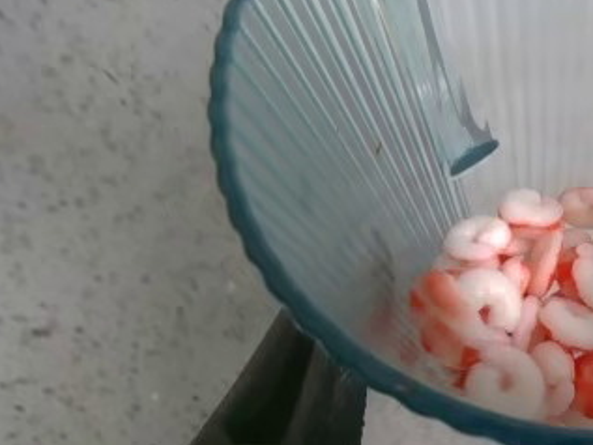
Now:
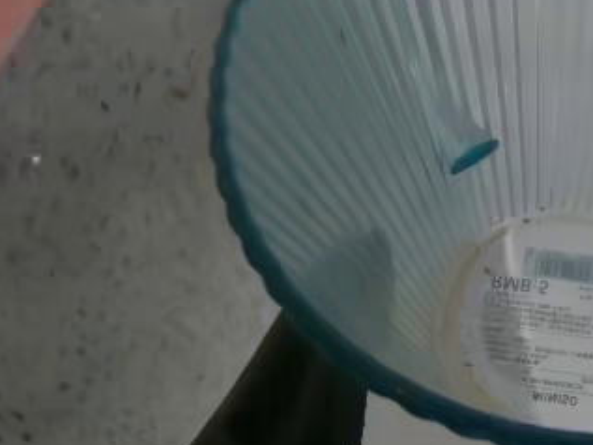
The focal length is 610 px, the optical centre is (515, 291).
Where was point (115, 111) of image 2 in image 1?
out of view
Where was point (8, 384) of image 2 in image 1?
out of view
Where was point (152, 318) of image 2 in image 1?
out of view
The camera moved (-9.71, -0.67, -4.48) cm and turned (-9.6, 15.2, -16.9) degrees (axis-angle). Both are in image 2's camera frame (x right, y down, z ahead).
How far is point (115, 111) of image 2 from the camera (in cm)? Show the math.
Match in image 1: out of view, so can't triangulate
Depth ≈ 18.1 cm
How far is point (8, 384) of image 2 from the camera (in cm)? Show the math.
Match in image 1: out of view, so can't triangulate
Depth ≈ 16.7 cm
